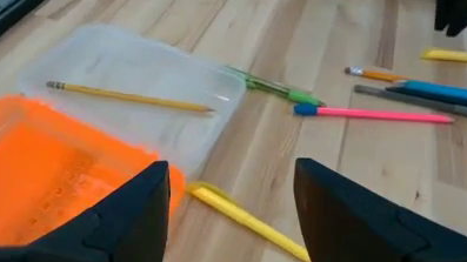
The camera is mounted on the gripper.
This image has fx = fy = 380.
In top-left-origin pixel coordinates, would checking whether the y of the grey pen at x=451, y=108 is below the y of the yellow pen at x=205, y=192 numerically return true?
yes
Looking from the camera, where would a wedge on the yellow pencil at x=55, y=85 stop it from drifting sideways into the pink pencil at x=305, y=109, right or left?
right
Turn this picture upside down. Is the grey pen at x=451, y=108 then on the left or right of the yellow pencil at x=55, y=85?
left
Would the pink pencil at x=305, y=109 be in the half of this photo touching the neighbouring image if the neighbour went on the right?
yes
If this photo were printed on thin paper and viewed through the back against a light, would the grey pen at x=451, y=108 appear to the right or left of the yellow pen at x=205, y=192?
left
If you read the image row by row starting at the top edge, which of the yellow pen at x=205, y=192 or the yellow pencil at x=55, y=85 comes up first?
the yellow pencil
